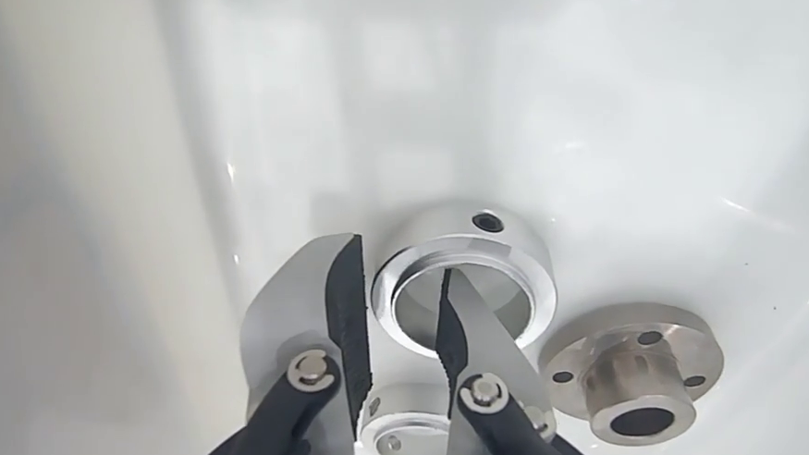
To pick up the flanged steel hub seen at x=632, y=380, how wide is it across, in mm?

44

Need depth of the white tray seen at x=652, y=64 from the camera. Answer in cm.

8.7

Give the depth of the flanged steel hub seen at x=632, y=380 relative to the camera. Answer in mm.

127

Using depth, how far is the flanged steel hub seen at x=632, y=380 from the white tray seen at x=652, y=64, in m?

0.084

